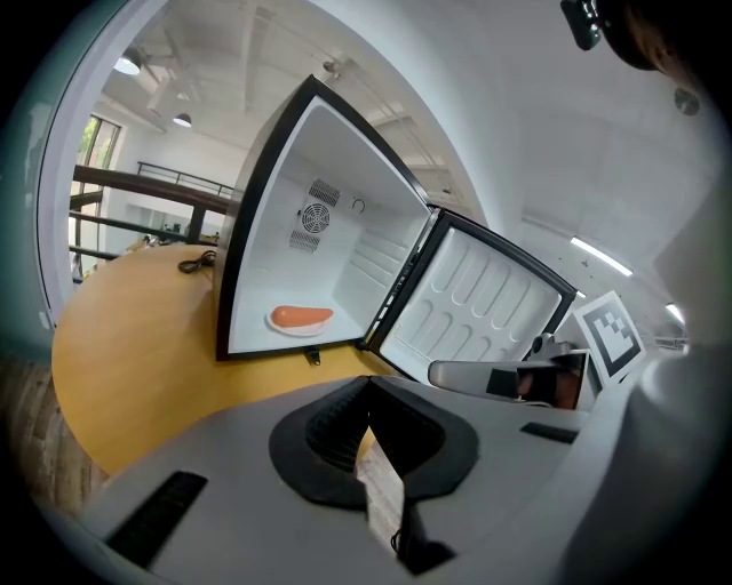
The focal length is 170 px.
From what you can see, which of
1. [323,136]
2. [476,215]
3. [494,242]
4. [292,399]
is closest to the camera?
[292,399]

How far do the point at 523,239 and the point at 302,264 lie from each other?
14.535 feet

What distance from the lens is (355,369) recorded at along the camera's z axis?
0.45 meters

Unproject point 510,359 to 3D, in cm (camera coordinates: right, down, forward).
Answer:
(37.2, 17.7, 35.7)

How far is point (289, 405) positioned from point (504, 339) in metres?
0.49

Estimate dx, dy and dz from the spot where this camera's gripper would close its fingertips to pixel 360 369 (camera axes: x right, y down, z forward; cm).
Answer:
(-2.6, 16.6, 34.9)

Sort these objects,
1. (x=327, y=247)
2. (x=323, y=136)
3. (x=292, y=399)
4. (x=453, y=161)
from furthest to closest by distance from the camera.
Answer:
(x=453, y=161)
(x=327, y=247)
(x=323, y=136)
(x=292, y=399)

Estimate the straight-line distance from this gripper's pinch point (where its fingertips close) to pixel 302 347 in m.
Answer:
0.32

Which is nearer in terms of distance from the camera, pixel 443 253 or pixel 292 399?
pixel 292 399

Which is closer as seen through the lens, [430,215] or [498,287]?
[498,287]

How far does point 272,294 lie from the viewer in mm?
469

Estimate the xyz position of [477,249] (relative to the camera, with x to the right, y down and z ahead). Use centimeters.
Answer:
(27.4, -10.5, 38.2)

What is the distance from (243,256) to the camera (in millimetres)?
204

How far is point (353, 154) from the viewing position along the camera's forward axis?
26.5 centimetres

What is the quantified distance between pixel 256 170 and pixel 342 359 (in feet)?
1.50

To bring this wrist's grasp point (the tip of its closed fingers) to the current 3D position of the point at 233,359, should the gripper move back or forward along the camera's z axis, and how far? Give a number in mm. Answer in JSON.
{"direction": "forward", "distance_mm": 155}

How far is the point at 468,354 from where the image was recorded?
0.41 meters

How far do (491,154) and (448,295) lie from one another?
2335mm

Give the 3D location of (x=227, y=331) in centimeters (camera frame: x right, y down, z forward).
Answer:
(-23.1, 6.7, 23.5)

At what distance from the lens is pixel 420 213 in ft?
1.42

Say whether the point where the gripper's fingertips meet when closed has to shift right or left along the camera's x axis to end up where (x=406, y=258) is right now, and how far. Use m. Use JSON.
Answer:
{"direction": "right", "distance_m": 0.101}

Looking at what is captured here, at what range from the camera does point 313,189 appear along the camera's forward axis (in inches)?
16.02

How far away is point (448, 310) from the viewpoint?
0.42 metres

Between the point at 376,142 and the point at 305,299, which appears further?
the point at 305,299

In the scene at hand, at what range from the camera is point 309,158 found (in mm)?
339

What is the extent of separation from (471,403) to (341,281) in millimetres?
582

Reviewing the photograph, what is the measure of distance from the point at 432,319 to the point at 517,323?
22.2cm
